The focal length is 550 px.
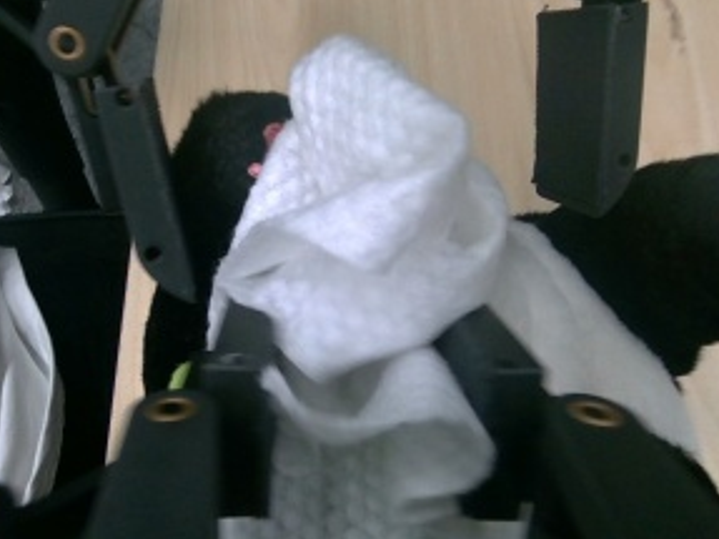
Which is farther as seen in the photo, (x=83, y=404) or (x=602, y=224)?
(x=83, y=404)

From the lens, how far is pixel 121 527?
0.162ft

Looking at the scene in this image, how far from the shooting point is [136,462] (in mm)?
58

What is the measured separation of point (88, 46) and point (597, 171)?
10.3 centimetres

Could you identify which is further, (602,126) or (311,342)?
(602,126)

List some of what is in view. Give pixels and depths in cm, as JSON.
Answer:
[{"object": "wipe", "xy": [367, 244], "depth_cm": 8.3}]

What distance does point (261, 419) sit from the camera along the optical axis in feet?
0.240

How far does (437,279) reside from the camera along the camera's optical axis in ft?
0.283

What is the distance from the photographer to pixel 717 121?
0.266 metres

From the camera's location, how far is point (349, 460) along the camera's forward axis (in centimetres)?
8.0

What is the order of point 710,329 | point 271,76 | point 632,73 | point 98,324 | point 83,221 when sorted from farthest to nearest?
point 83,221
point 98,324
point 271,76
point 710,329
point 632,73

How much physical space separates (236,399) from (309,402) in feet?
0.044

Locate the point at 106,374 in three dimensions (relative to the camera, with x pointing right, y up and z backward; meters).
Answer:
(-0.163, -0.068, -0.332)

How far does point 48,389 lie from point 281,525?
26.7cm

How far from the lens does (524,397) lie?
0.075 meters

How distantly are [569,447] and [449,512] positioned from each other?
2.2cm

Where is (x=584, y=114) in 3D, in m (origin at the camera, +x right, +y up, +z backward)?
(0.047, 0.033, -0.122)

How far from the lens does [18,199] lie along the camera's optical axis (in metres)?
1.006
